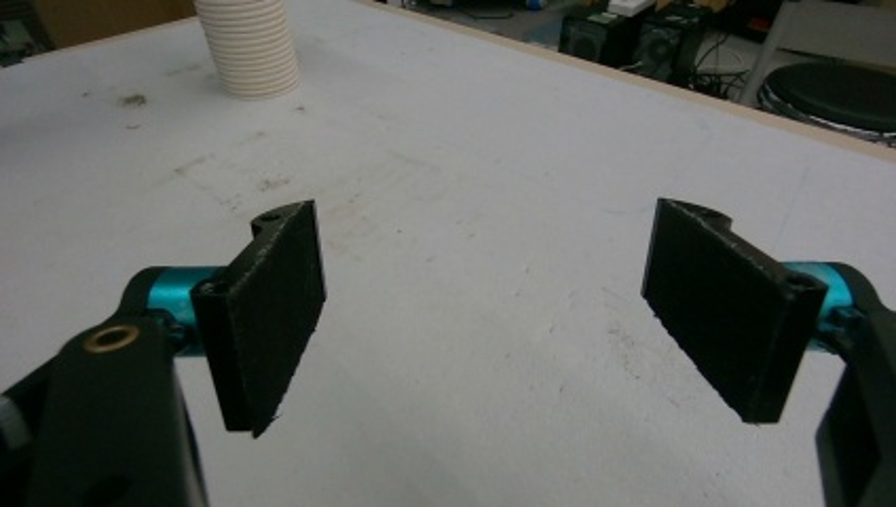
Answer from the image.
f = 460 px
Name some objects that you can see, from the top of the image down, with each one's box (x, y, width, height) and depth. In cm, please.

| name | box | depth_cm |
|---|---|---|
| white paper cup stack | [194, 0, 104, 99] | 39.1 |
| black round stool seat | [761, 63, 135, 74] | 92.5 |

